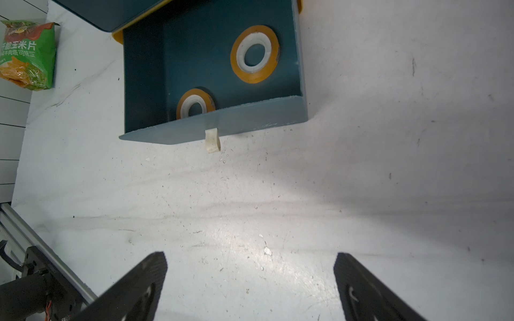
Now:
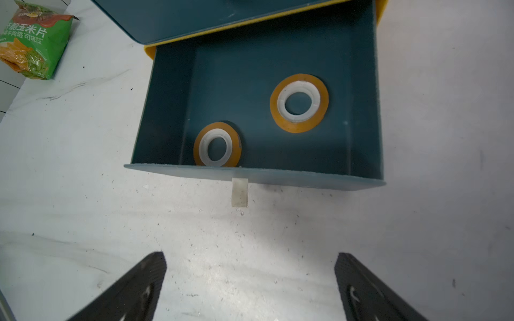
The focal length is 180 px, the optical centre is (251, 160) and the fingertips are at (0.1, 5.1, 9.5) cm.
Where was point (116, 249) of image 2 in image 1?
[136, 212]
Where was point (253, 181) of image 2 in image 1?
[227, 133]
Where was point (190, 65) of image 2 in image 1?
[159, 43]
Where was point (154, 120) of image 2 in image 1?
[136, 98]
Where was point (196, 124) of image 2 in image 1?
[175, 96]
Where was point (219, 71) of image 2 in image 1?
[185, 42]
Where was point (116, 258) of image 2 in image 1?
[137, 219]
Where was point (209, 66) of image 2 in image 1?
[177, 39]
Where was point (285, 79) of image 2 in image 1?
[240, 35]
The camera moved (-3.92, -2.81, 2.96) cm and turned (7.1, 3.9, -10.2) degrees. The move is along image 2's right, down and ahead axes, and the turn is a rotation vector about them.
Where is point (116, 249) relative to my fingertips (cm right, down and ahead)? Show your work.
In image 1: (136, 212)
Lens distortion: small
Without the rotation = (136, 212) rotated by (-7.1, -3.9, 10.2) degrees = (103, 216)
Disparity in y = 216 - 249 = -33 px
Pixels from centre = 216 - 160 = 56 px
Depth = (focal length * move down - pixels from centre * move ahead) / disparity = (180 * (-2.81) - 56 * 2.96) / (-33) = (-505.8 - 165.76) / (-33) = -671.56 / (-33) = 20.4 cm
Right of the camera ≈ -15.3 cm
Down from the camera ≈ 9.4 cm
Offset = (right, down, depth) - fingertips = (-15.3, 9.4, 20.4) - (0.1, 5.1, 9.5) = (-15.4, 4.3, 10.9) cm
Between the fingers? no
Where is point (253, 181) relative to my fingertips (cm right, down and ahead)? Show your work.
In image 1: (227, 133)
Lens distortion: small
Without the rotation = (227, 133) rotated by (-7.1, -3.9, 10.2) degrees = (218, 150)
Disparity in x = 218 - 253 = -35 px
Pixels from centre = 218 - 251 = -33 px
Depth = (focal length * move right - pixels from centre * move ahead) / disparity = (180 * (-3.92) - (-33) * 2.96) / (-35) = (-705.6 - (-97.68)) / (-35) = -607.92 / (-35) = 17.4 cm
Right of the camera = (x - centre x) * depth / focal length = (253 - 251) * 17.4 / 180 = 0.2 cm
Down from the camera = (y - centre y) * depth / focal length = (181 - 160) * 17.4 / 180 = 2.0 cm
Offset = (right, down, depth) - fingertips = (0.2, 2.0, 17.4) - (0.1, 5.1, 9.5) = (0.1, -3.1, 7.9) cm
Between the fingers? no
